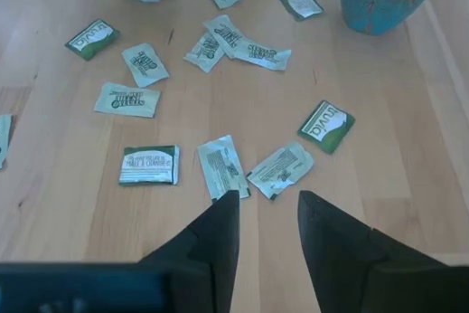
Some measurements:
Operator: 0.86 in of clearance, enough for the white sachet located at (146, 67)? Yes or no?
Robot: no
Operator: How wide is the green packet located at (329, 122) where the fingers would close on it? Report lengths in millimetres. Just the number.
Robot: 40
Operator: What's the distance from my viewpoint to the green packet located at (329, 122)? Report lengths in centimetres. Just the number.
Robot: 29.6
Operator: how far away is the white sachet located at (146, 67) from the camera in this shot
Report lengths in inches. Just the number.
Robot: 12.7
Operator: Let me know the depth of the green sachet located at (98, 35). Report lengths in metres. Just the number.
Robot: 0.339
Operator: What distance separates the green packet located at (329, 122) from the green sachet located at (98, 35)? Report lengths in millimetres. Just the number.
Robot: 279
